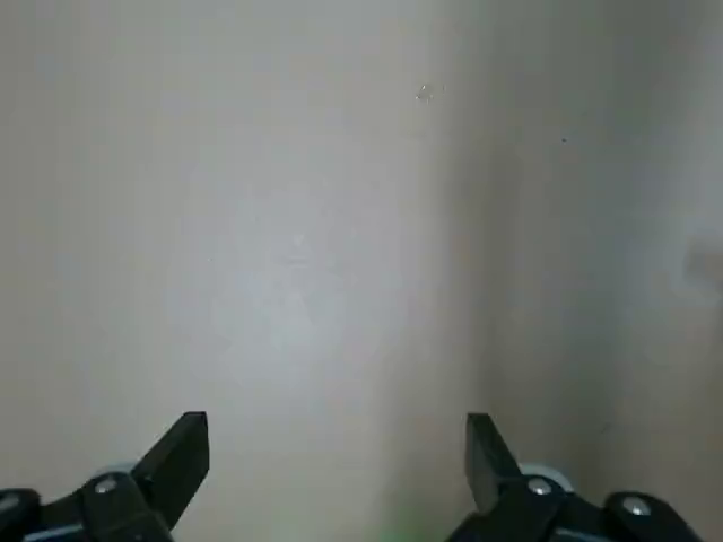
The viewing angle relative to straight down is 12°.
